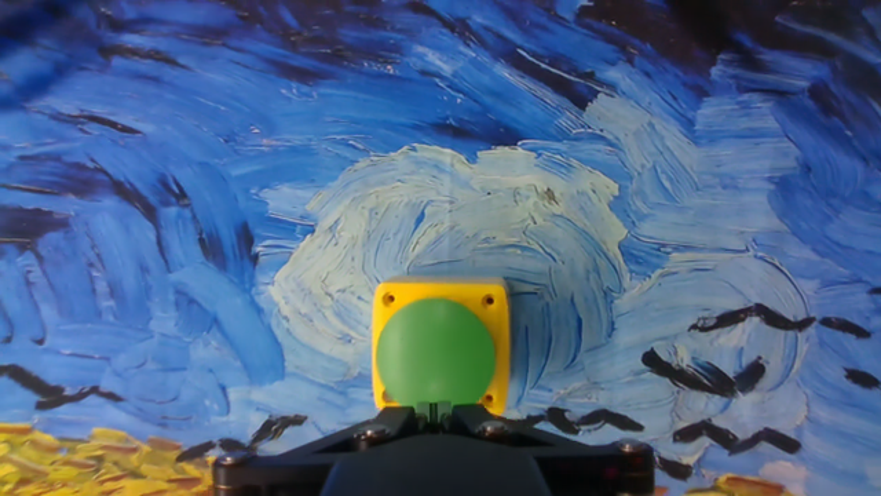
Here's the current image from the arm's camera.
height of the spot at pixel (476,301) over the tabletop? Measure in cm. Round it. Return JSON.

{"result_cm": 7}

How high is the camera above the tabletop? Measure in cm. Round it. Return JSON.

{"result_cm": 38}

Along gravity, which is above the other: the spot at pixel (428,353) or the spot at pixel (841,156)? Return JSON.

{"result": "spot at pixel (428,353)"}

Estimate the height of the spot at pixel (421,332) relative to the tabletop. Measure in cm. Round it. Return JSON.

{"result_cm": 8}

